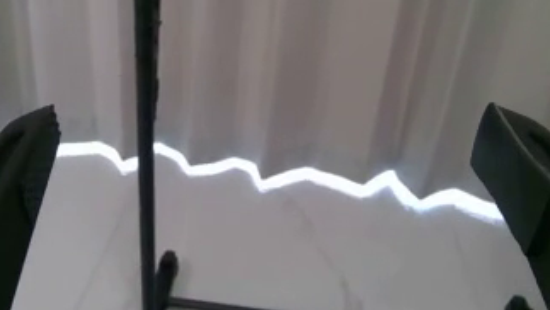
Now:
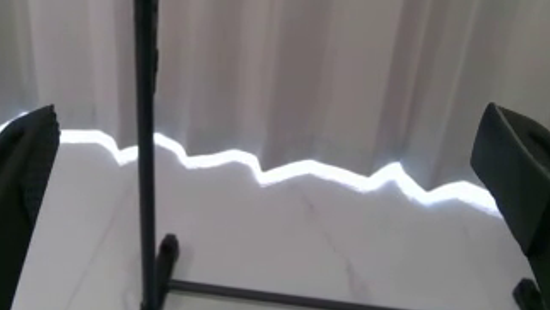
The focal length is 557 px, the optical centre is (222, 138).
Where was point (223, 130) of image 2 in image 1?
[224, 139]
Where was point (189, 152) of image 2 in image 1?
[191, 161]
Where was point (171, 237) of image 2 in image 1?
[170, 253]
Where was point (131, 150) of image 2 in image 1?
[133, 161]
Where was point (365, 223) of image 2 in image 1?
[361, 239]
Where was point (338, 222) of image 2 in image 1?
[334, 237]
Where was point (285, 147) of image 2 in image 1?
[283, 155]
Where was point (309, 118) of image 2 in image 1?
[306, 134]
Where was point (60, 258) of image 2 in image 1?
[61, 273]
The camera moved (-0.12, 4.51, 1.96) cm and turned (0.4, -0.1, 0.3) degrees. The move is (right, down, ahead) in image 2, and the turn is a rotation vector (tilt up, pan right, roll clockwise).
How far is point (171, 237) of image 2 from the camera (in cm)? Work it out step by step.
Same point in image 1: (170, 253)
Lens distortion: small
Without the rotation = (170, 253) rotated by (-0.4, 0.1, -0.3) degrees = (172, 257)
Disparity in y = 257 - 237 = 20 px
Pixels from centre = 257 - 138 = 119 px
Depth = (focal length * move down - pixels from centre * move ahead) / disparity = (557 * 4.51 - 119 * 1.96) / 20 = (2512.07 - 233.24) / 20 = 2278.83 / 20 = 113.9 cm
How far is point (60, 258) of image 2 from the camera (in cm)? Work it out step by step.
Same point in image 1: (61, 273)
Lens distortion: small
Without the rotation = (61, 273) rotated by (-0.4, 0.1, -0.3) degrees = (62, 278)
Disparity in y = 278 - 258 = 20 px
Pixels from centre = 278 - 138 = 140 px
Depth = (focal length * move down - pixels from centre * move ahead) / disparity = (557 * 4.51 - 140 * 1.96) / 20 = (2512.07 - 274.4) / 20 = 2237.67 / 20 = 111.9 cm
